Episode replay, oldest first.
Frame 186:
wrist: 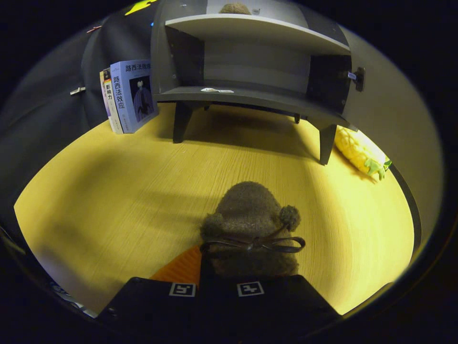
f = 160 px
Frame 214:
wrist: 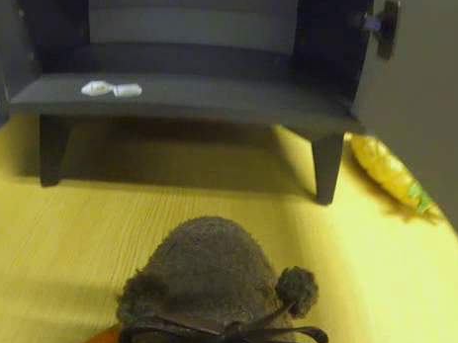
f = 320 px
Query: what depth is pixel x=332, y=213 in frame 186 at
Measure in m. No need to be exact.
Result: about 0.20 m
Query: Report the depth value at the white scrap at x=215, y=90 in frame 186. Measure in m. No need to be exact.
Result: about 0.24 m
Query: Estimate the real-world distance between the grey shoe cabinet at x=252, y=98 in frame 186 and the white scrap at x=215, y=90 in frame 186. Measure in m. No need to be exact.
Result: about 0.07 m
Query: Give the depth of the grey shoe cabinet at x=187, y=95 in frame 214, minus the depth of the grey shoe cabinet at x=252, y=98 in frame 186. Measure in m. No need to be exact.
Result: 0.07 m
